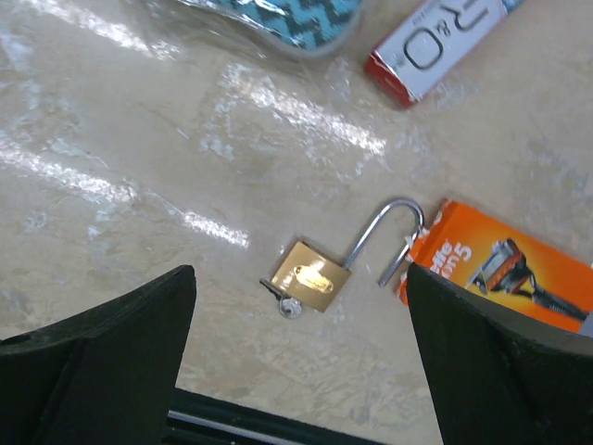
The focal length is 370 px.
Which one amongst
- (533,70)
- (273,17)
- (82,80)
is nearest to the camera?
(273,17)

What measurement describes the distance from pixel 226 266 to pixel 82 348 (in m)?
0.249

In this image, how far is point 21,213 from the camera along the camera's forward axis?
11.53 inches

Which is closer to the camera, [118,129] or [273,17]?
[273,17]

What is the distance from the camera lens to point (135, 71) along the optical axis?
0.908 feet

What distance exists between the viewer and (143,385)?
100 millimetres

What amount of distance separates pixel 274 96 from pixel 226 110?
0.131ft

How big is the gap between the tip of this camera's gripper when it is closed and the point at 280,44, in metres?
0.167

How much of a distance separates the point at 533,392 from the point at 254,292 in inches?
10.91

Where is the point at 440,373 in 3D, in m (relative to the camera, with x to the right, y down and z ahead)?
(0.042, 0.044, 0.111)

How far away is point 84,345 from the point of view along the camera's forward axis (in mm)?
73

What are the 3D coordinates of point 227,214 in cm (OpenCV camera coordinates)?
(-6.5, -1.1, 30.9)

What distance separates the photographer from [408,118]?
0.305 meters

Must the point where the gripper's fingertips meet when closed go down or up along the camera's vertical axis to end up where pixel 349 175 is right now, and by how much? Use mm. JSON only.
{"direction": "up", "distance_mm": 63}

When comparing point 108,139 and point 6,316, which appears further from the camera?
point 6,316

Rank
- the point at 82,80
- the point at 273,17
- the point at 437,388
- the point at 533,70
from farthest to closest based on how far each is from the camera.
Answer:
the point at 533,70
the point at 82,80
the point at 273,17
the point at 437,388

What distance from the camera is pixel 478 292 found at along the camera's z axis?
325 millimetres

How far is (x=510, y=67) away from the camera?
30.3 cm

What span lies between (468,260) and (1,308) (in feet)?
1.331

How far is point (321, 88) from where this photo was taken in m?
0.292

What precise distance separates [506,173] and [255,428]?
0.342 m

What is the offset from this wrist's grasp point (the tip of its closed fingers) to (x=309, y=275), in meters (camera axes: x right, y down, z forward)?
(0.007, 0.023, 0.164)

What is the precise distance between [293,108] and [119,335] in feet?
0.797

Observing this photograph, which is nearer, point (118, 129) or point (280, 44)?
point (280, 44)

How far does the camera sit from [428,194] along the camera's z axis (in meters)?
0.322

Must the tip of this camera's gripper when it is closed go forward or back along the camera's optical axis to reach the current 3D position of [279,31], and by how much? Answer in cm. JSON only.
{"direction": "forward", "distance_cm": 8.5}

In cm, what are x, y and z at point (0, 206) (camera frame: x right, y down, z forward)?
(-24.4, -1.8, 29.0)
